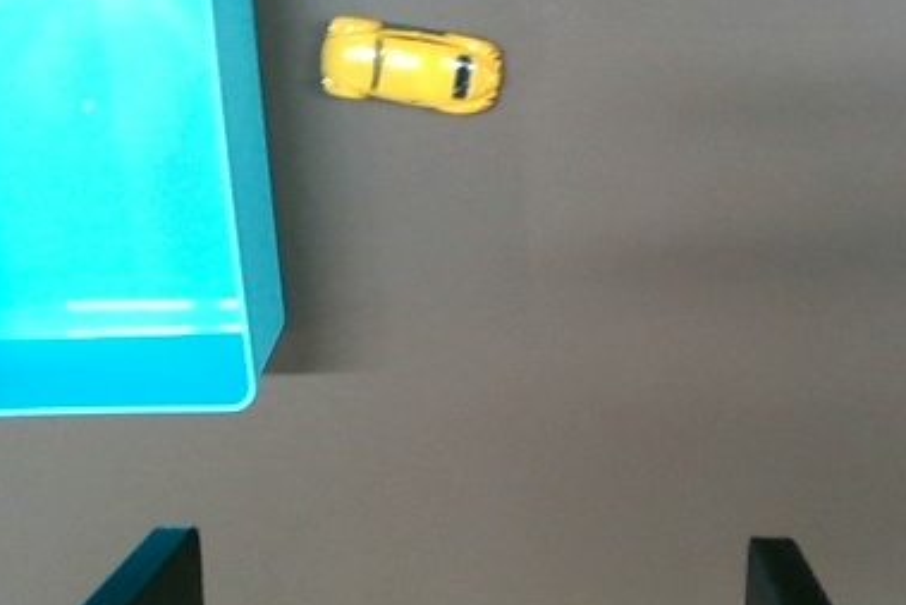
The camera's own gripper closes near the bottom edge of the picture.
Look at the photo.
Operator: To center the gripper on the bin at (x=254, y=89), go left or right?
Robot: left
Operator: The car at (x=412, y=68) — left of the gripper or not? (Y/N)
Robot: Y
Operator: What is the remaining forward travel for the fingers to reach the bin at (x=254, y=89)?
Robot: ~39.7 cm
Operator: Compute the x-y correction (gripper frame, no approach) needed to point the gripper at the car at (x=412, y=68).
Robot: 6.0 cm left, then 12.8 cm up
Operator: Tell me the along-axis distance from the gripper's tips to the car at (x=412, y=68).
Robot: ~38.5 cm
